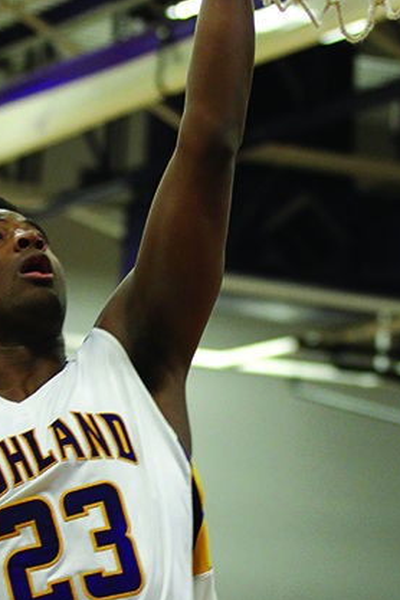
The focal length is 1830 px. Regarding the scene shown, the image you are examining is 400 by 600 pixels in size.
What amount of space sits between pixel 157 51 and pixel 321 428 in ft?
28.4

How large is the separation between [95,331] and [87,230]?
39.3 feet

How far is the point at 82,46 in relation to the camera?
13.5 meters

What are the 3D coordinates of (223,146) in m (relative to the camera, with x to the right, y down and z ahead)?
(0.04, -0.26, 3.07)

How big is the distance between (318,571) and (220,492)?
1.43 meters

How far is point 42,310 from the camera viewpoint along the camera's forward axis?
311 centimetres

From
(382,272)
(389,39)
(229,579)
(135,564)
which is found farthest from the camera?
(229,579)

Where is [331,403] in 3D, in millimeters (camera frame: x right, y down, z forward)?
(1225, 964, 17055)

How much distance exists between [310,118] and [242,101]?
27.2 feet

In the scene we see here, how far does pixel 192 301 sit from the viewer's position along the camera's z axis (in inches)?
120

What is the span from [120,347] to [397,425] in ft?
48.6

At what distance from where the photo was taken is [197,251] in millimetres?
3029

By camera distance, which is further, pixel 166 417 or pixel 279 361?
pixel 279 361

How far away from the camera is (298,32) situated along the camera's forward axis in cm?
785

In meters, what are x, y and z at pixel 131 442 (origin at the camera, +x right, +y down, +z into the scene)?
(-0.11, 0.23, 2.96)

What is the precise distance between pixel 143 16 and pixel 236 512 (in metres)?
6.88

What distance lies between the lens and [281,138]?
479 inches

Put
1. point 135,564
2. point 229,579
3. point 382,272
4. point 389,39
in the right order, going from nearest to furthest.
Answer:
point 135,564
point 389,39
point 382,272
point 229,579

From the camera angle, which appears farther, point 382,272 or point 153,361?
point 382,272

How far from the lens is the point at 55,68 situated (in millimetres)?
9628

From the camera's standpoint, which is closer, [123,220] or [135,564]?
[135,564]

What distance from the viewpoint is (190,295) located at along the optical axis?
10.00 ft

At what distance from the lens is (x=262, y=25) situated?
781 cm
